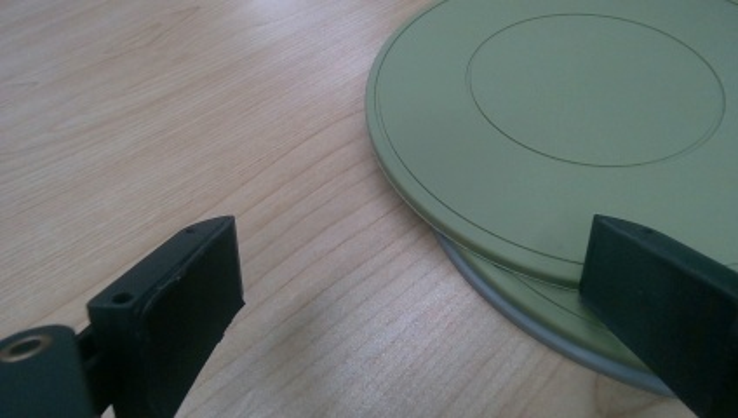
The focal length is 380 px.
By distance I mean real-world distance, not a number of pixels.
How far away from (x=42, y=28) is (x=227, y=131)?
0.18 meters

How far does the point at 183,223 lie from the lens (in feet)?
0.46

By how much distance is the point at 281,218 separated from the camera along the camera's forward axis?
13.6cm

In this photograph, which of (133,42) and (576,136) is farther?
(133,42)

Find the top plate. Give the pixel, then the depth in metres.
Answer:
(566, 122), 0.129 metres

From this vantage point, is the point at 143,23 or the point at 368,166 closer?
the point at 368,166

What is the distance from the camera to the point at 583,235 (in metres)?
0.11

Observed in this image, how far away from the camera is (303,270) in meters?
0.12

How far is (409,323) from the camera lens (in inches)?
4.36

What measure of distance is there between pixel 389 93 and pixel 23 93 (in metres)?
0.20

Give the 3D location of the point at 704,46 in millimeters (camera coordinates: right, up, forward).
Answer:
(126, 60, 140)

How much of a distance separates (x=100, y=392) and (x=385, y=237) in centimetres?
8.7

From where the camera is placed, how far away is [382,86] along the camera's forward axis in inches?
5.62

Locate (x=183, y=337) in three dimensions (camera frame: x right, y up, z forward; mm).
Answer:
(-33, -23, 68)

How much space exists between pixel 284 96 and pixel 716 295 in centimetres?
16.2

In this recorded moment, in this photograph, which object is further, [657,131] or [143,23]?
[143,23]

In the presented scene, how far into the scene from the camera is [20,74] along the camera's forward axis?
21.3cm

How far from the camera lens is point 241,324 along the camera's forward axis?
11.6cm
